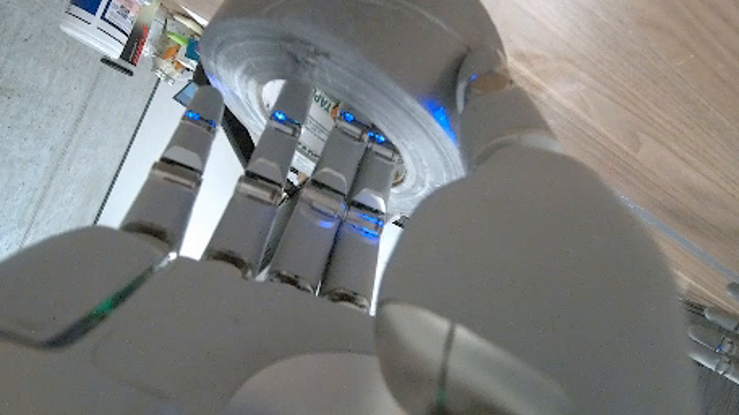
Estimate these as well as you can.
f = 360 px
So is the point at (42, 41) further from the camera than 61 centimetres, would you say? (yes/no)
Yes

Camera distance of the point at (143, 136) in cm?
199.4

For this image, determine the depth of the point at (700, 161). Give it in cm.
27.8

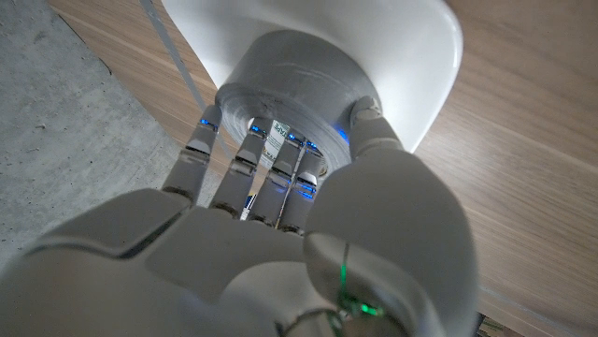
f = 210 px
So is the paper plate at (410, 47) further from the camera than 5 centimetres, would you say? (yes/no)
Yes

Camera distance of the point at (461, 95) in cm?
13.5

For this image, determine the depth of the point at (321, 20). Give it in cm.
11.9

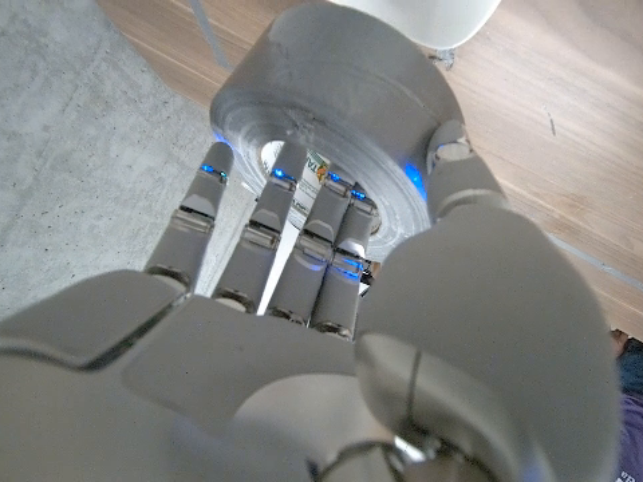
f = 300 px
So is the point at (28, 237) further from the camera than 20 centimetres, would you say? (yes/no)
Yes

Camera distance of the point at (616, 52) in cm?
17.0

For this image, determine the depth of the point at (235, 193). Give it in cm.
144.5

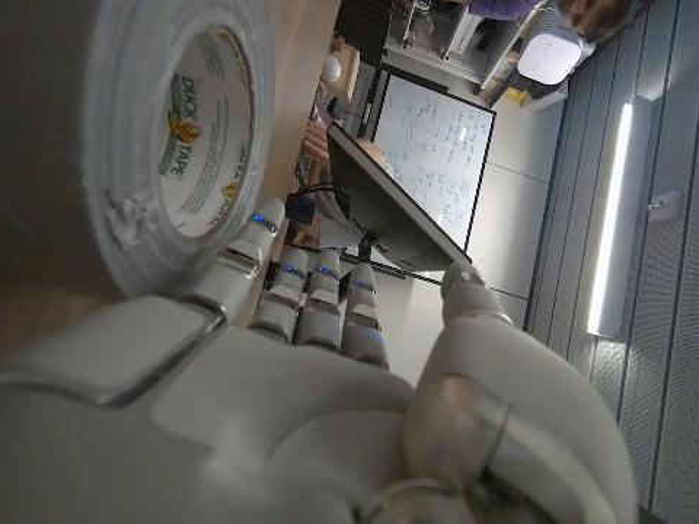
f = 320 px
So is the tape at (144, 131) further from the camera than 4 centimetres, would you say? (yes/no)
Yes

Camera distance of the point at (683, 451) in cm?
106.4

For this image, determine the depth of the point at (661, 288). Give it in cm.
127.8

